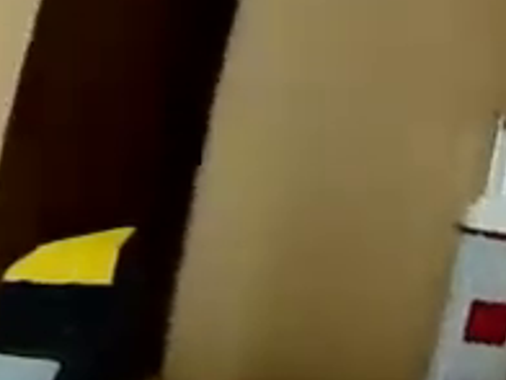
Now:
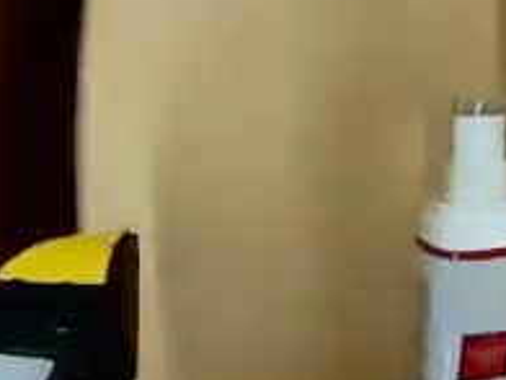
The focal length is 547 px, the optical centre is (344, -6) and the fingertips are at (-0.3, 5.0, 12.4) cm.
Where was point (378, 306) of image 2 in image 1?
[417, 274]
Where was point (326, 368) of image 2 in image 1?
[365, 319]
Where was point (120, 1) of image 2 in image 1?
[260, 21]
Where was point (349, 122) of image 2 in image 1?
[420, 126]
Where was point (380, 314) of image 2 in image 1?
[417, 281]
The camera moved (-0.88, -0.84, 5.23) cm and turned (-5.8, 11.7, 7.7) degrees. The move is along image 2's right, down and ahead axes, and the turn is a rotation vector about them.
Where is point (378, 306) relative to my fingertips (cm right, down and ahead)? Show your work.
Match in image 1: (417, 274)
Lens distortion: large, but it mostly cancels out here
Without the rotation = (417, 274) rotated by (5.8, -11.7, -7.7) degrees = (336, 200)
Disparity in y = 200 − 306 = -106 px
Pixels from centre = 200 − (-6) = 206 px
Depth = (focal length × move down − pixels from centre × move ahead) ÷ disparity = (547 × (-0.84) − 206 × 5.23) ÷ (-106) = (-459.48 − 1077.38) ÷ (-106) = -1536.86 ÷ (-106) = 14.5 cm
Right of the camera ≈ 1.0 cm
Down from the camera ≈ 9.3 cm
From the fingertips = (right, down, depth) − fingertips = (1.0, 9.3, 14.5) − (-0.3, 5.0, 12.4) = (1.3, 4.3, 2.1) cm
Between the fingers? no
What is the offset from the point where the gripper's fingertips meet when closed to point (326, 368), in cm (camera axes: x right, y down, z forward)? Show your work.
Match in image 1: (365, 319)
Lens distortion: too large to triangulate
Depth ≈ 13.3 cm
Right of the camera ≈ -0.5 cm
Down from the camera ≈ 10.9 cm
From the fingertips = (right, down, depth) − fingertips = (-0.5, 10.9, 13.3) − (-0.3, 5.0, 12.4) = (-0.2, 5.9, 0.9) cm
Between the fingers? no
